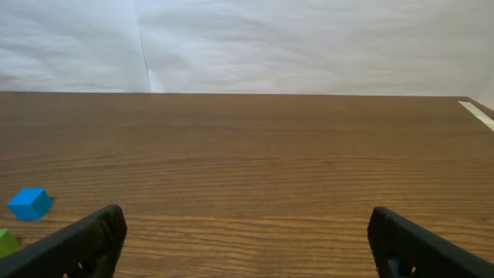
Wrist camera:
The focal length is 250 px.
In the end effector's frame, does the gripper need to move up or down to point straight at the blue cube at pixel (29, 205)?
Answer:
In the gripper frame, the vertical direction toward the blue cube at pixel (29, 205) is down.
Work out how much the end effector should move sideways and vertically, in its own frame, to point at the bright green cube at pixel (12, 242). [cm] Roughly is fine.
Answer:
It's 25 cm to the left and 15 cm down in the gripper's frame.
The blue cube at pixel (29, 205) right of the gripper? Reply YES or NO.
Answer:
NO.
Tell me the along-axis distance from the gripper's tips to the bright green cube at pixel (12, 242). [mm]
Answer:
105 mm forward.
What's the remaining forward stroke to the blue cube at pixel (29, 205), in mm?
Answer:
The blue cube at pixel (29, 205): 145 mm.
